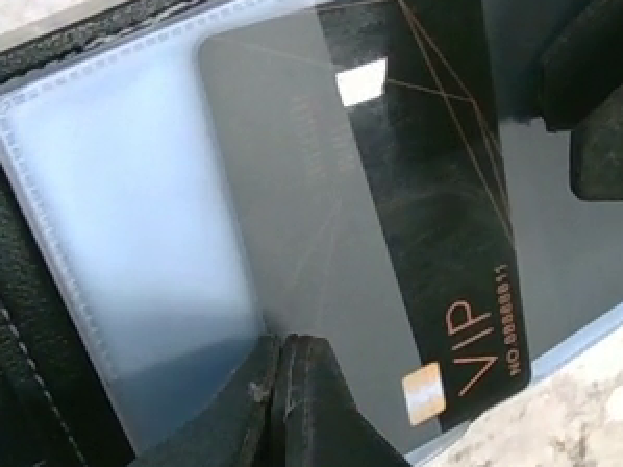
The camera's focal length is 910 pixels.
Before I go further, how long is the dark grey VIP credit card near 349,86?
around 8.1 centimeters

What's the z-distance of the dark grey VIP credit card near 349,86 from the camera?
I'd say 15.0 centimeters.

